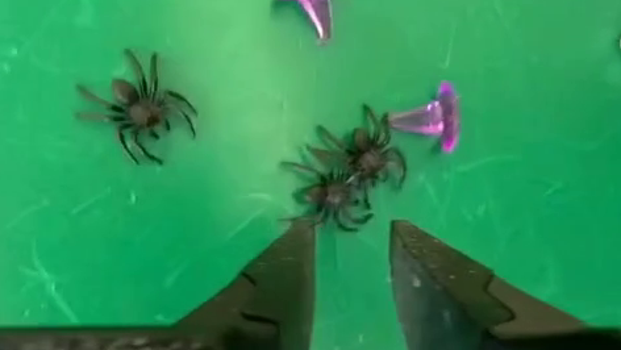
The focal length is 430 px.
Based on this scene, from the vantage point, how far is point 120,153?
4.91 inches

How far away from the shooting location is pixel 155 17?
0.129m

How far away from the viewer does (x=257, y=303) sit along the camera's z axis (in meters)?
0.065

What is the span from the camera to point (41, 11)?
121 millimetres

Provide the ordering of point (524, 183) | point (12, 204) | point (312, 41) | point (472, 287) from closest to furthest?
point (472, 287) → point (12, 204) → point (312, 41) → point (524, 183)

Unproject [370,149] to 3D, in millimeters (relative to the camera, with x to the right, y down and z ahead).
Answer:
(20, -9, 145)

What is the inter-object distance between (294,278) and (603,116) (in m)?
0.165

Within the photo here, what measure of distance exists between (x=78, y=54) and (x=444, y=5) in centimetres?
12.5

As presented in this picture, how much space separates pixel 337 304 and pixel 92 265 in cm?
7.5

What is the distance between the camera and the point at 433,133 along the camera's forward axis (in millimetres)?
152

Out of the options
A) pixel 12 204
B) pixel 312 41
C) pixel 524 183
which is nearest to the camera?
pixel 12 204

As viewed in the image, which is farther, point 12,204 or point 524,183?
point 524,183

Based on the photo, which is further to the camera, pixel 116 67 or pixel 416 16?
pixel 416 16

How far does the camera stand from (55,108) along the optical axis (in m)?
0.121

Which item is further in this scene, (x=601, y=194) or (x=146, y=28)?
(x=601, y=194)

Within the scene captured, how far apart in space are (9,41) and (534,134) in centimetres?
17.9

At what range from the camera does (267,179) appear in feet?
0.446

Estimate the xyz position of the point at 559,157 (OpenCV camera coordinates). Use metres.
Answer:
(0.099, -0.007, 0.167)

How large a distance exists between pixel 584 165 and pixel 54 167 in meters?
0.190

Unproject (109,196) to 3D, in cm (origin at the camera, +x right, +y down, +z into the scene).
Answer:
(-5.8, 0.6, 12.4)

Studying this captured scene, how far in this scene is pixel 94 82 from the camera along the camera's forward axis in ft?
0.406

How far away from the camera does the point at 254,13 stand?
13.7 cm

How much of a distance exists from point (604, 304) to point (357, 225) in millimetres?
112
